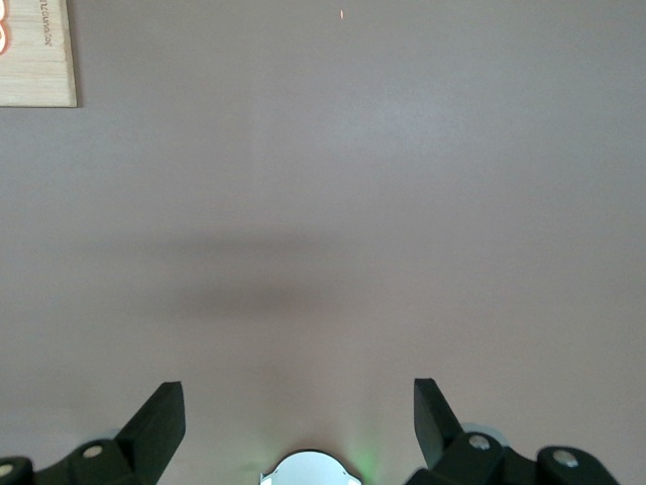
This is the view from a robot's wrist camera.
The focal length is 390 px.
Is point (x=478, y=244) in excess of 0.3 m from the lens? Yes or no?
yes
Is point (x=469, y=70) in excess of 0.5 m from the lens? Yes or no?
yes
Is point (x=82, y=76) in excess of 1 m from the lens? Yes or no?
no
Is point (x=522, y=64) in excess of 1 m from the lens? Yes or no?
no
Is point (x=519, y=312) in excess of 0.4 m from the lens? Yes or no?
yes
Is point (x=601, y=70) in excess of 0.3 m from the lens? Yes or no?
yes
